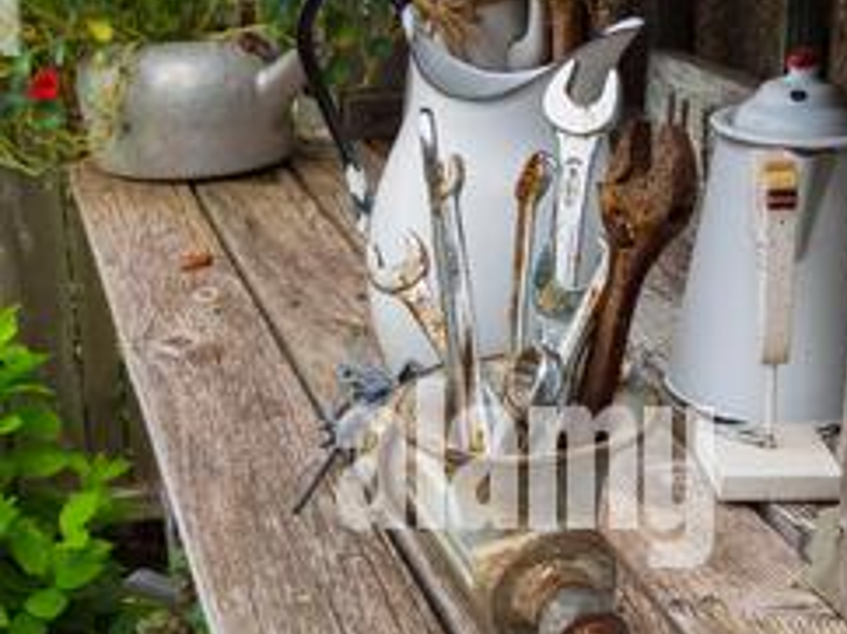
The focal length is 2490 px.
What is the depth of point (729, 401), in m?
1.463
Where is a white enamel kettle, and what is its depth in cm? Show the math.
Position in the image: (778, 257)
Endpoints: (754, 432), (806, 54)
Apparent size = √((806 − 754)² + (432 − 54)²) = 382 px
Actual size ≈ 21.8 cm
Distance from the camera = focal length × actual size ÷ apparent size = 2490 × 21.8 ÷ 382 = 142.1 cm
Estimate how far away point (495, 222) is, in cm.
150.9
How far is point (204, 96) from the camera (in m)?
2.019
